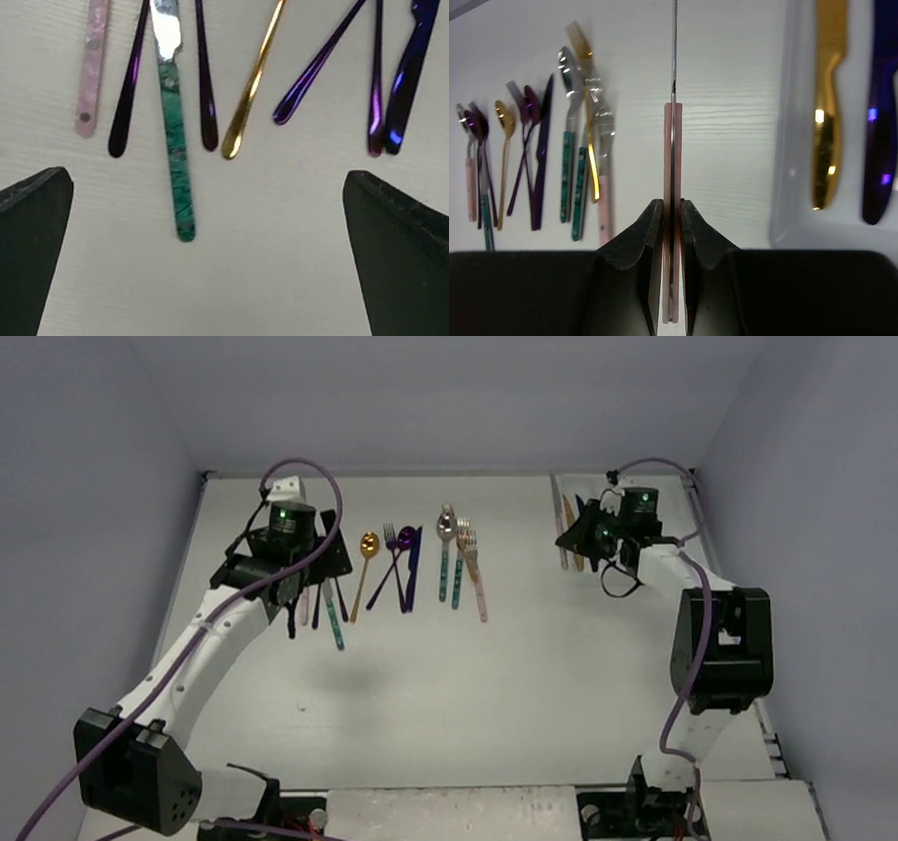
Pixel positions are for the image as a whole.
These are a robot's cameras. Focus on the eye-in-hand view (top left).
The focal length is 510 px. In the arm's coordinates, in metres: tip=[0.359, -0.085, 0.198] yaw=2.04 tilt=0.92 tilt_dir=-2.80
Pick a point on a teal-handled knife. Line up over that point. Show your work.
Teal-handled knife: at (170, 116)
Going straight down, the gripper lands at: (172, 156)
Error right in the picture ≈ -0.002 m
Error up in the picture ≈ 0.026 m
Picture right, in the arm's axes = (cos(yaw), sin(yaw)) = (cos(2.04), sin(2.04)) = (-0.452, 0.892)
Picture up, in the arm's axes = (-sin(yaw), cos(yaw)) = (-0.892, -0.452)
Move = error right · picture right + error up · picture up = -0.002 · (-0.452, 0.892) + 0.026 · (-0.892, -0.452) = (-0.022, -0.014) m
New position = tip + move = (0.359, -0.085) + (-0.022, -0.014) = (0.337, -0.099) m
Length of the move = √((-0.022)² + (-0.014)²) = 0.026 m
Lined up already (within 0.02 m)? 0.026 ≥ 0.02, so no
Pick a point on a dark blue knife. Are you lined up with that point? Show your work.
Dark blue knife: at (422, 24)
Going straight down, the gripper lands at: (172, 156)
Error right in the picture ≈ 0.170 m
Error up in the picture ≈ 0.091 m
Picture right, in the arm's axes = (cos(yaw), sin(yaw)) = (cos(2.04), sin(2.04)) = (-0.452, 0.892)
Picture up, in the arm's axes = (-sin(yaw), cos(yaw)) = (-0.892, -0.452)
Move = error right · picture right + error up · picture up = 0.170 · (-0.452, 0.892) + 0.091 · (-0.892, -0.452) = (-0.158, 0.111) m
New position = tip + move = (0.359, -0.085) + (-0.158, 0.111) = (0.201, 0.026) m
Length of the move = √((-0.158)² + 0.111²) = 0.193 m
Lined up (within 0.02 m)? 0.193 ≥ 0.02, so no
